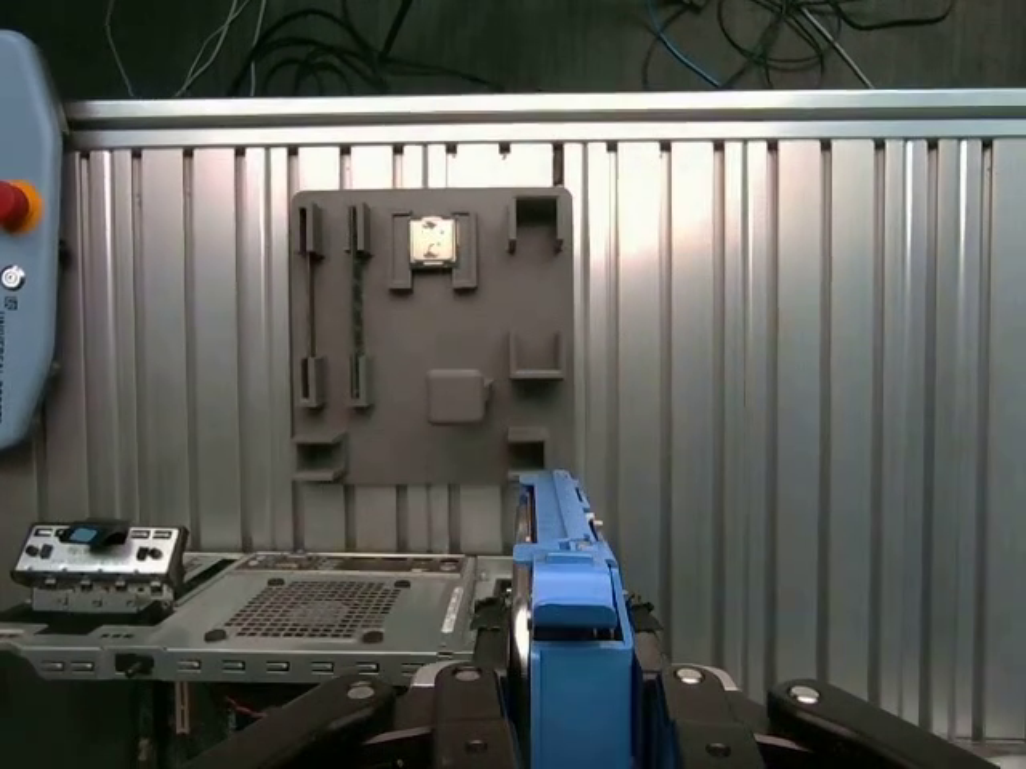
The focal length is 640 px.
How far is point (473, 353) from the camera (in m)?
0.467
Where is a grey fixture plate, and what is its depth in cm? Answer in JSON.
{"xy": [433, 337], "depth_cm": 46.7}
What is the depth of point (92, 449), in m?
0.482
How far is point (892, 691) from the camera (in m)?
0.478
